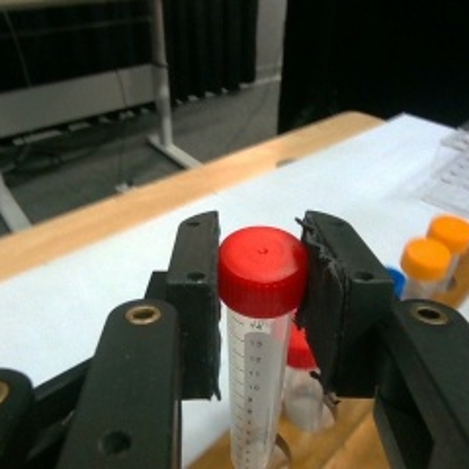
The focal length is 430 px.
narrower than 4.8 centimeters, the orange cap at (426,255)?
yes

